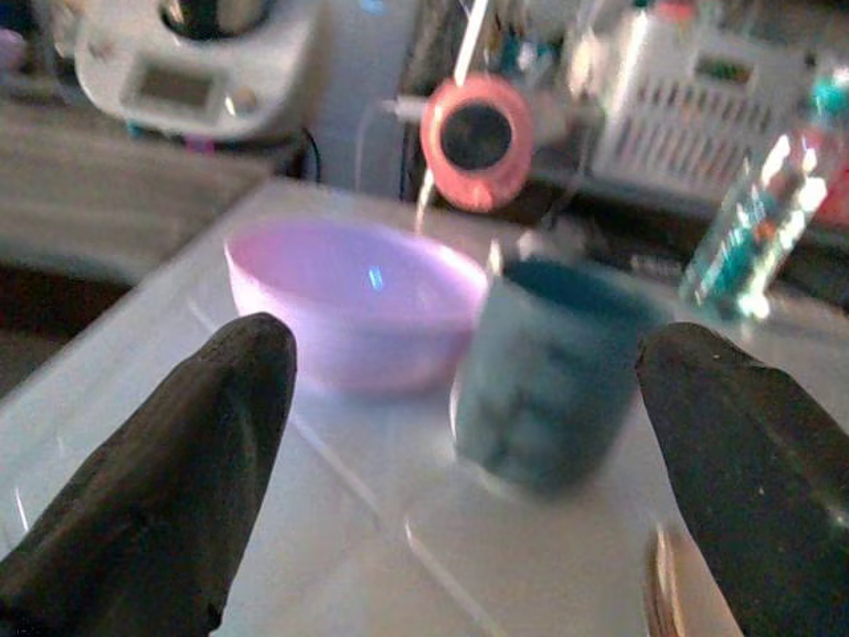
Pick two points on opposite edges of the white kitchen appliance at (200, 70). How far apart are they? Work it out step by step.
True size ~ 28.7 cm
Edges: (77, 70), (309, 70)
Apparent size = 309 - 77 = 232 px
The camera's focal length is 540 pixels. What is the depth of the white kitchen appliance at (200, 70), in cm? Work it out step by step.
Depth = focal length * true size / apparent size = 540 * 28.7 / 232 = 66.8 cm
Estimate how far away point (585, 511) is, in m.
0.23
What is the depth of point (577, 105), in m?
0.66
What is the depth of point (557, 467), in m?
0.21
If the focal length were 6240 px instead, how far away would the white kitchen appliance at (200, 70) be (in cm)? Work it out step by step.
Depth = focal length * true size / apparent size = 6240 * 28.7 / 232 = 771.9 cm
